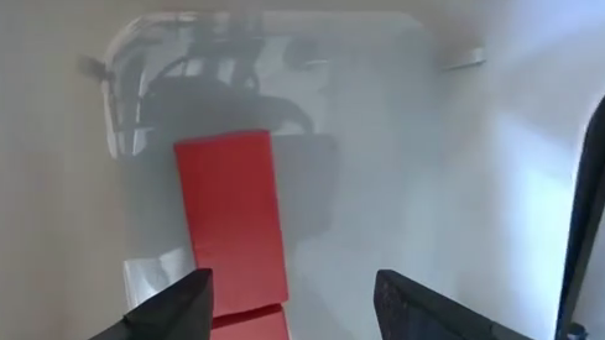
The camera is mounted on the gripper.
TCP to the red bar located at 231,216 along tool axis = 29 mm
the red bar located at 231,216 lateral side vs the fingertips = Left
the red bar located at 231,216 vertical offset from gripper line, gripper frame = 11 mm up
